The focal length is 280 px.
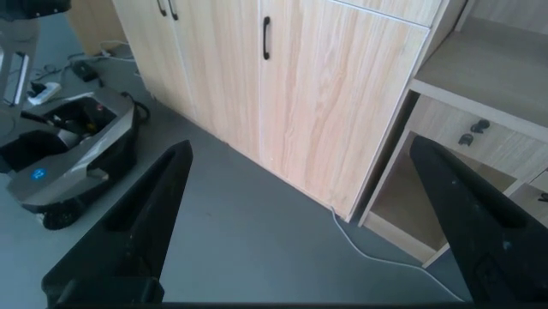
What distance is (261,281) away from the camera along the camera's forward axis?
2.986 feet

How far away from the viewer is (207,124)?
47.65 inches

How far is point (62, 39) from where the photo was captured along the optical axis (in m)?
1.536

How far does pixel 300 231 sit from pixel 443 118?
0.603 m

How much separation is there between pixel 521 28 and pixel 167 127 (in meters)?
1.288

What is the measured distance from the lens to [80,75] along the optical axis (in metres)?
1.455

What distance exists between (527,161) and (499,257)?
0.666 metres

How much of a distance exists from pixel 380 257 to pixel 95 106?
1.226m

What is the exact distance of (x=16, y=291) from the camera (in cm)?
85.9

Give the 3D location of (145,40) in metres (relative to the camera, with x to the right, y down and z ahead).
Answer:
(-0.504, -0.481, 1.102)

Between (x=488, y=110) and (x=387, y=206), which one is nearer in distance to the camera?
(x=488, y=110)

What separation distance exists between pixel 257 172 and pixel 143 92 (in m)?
0.764

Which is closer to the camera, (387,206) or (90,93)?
(387,206)

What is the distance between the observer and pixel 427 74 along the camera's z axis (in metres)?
0.598

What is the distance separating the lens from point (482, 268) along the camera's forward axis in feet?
0.269

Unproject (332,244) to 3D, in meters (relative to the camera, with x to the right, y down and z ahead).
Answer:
(0.210, 0.290, 0.998)

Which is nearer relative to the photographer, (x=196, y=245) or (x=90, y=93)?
(x=196, y=245)

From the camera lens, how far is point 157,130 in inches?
50.70

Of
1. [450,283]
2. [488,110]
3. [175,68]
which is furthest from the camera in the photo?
[175,68]

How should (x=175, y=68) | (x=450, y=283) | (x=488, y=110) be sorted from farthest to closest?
1. (x=175, y=68)
2. (x=450, y=283)
3. (x=488, y=110)

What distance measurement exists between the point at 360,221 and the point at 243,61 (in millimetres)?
681

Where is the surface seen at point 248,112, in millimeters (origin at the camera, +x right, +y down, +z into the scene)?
(-87, -173, 986)

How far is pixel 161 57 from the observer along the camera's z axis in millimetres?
1107
